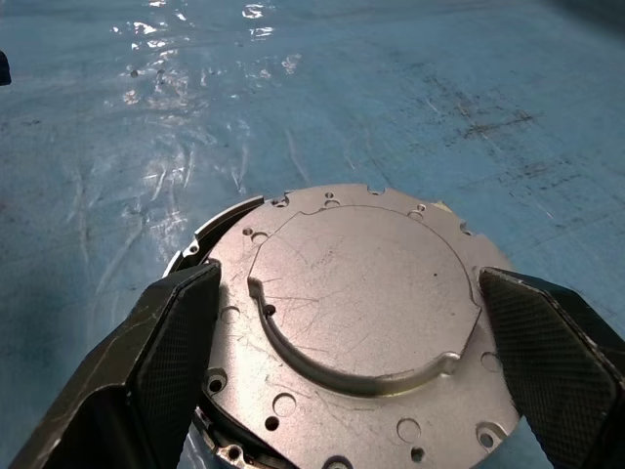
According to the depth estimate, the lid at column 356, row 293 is nine centimetres from the camera.
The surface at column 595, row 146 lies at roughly twenty-three centimetres from the camera.
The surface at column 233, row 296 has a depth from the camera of ten centimetres.
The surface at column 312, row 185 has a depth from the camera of twenty centimetres.
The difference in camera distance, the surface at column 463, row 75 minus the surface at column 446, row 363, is twenty centimetres.
